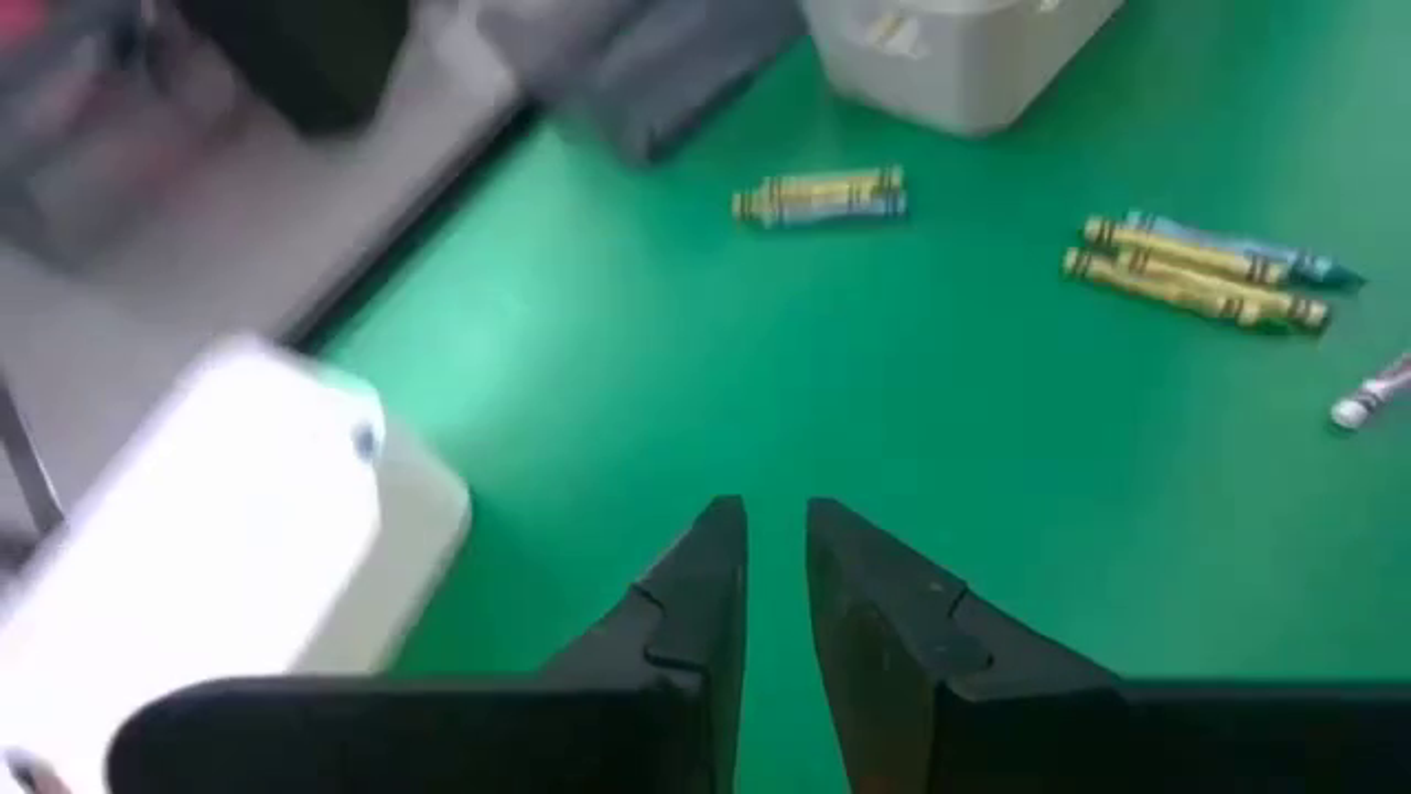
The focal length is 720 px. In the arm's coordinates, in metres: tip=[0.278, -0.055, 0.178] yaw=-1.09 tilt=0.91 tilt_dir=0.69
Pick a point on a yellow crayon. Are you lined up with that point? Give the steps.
Yellow crayon: at (1246, 267)
Spot straight below the gripper: (868, 705)
Offset right in the image ≈ 0.176 m
Offset up in the image ≈ 0.162 m
Image right, in the arm's axes = (cos(yaw), sin(yaw)) = (cos(-1.09), sin(-1.09)) = (0.462, -0.887)
Image up, in the arm's axes = (-sin(yaw), cos(yaw)) = (0.887, 0.462)
Move = offset right × image right + offset up × image up = 0.176 × (0.462, -0.887) + 0.162 × (0.887, 0.462) = (0.225, -0.081) m
New position = tip + move = (0.278, -0.055) + (0.225, -0.081) = (0.503, -0.136) m
Length of the move = √(0.225² + (-0.081)²) = 0.239 m
Lined up (within 0.02 m)? 0.239 ≥ 0.02, so no
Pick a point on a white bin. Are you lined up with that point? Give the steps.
White bin: at (949, 62)
Spot straight below the gripper: (868, 705)
Offset right in the image ≈ 0.074 m
Offset up in the image ≈ 0.281 m
Image right, in the arm's axes = (cos(yaw), sin(yaw)) = (cos(-1.09), sin(-1.09)) = (0.462, -0.887)
Image up, in the arm's axes = (-sin(yaw), cos(yaw)) = (0.887, 0.462)
Move = offset right × image right + offset up × image up = 0.074 × (0.462, -0.887) + 0.281 × (0.887, 0.462) = (0.283, 0.064) m
New position = tip + move = (0.278, -0.055) + (0.283, 0.064) = (0.561, 0.009) m
Length of the move = √(0.283² + 0.064²) = 0.290 m
Lined up (within 0.02 m)? 0.290 ≥ 0.02, so no
